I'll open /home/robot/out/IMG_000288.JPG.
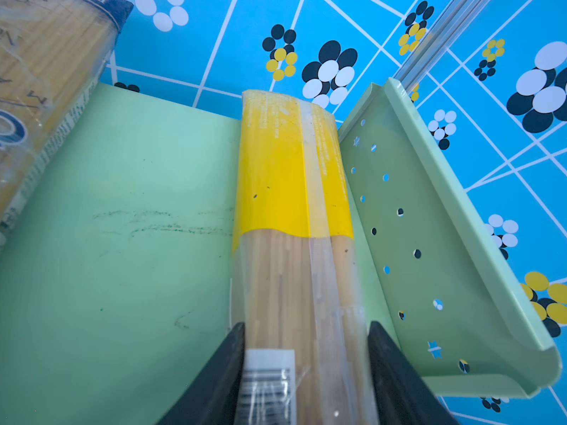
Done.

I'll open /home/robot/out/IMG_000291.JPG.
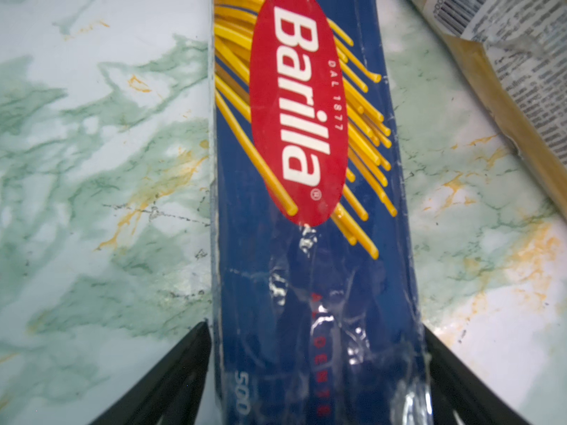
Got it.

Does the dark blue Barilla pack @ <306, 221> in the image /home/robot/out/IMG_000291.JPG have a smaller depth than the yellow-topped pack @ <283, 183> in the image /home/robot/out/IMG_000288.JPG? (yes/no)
Yes
